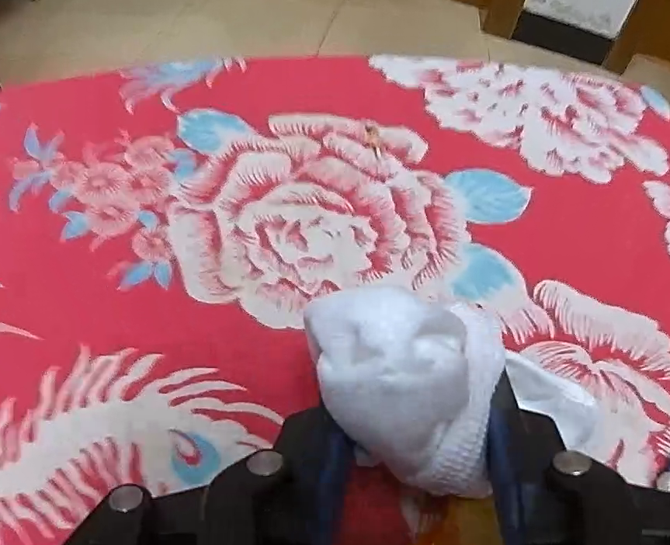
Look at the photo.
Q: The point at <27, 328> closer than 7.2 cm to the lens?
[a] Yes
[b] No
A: [b]
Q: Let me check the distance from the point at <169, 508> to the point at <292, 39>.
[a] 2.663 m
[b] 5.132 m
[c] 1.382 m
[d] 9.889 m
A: [c]
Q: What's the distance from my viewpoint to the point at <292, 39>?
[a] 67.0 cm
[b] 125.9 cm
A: [b]
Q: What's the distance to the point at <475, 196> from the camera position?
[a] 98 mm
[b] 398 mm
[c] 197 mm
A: [c]
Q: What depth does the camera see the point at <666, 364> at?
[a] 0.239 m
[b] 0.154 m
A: [b]
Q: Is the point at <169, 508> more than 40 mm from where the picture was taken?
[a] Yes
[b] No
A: [a]
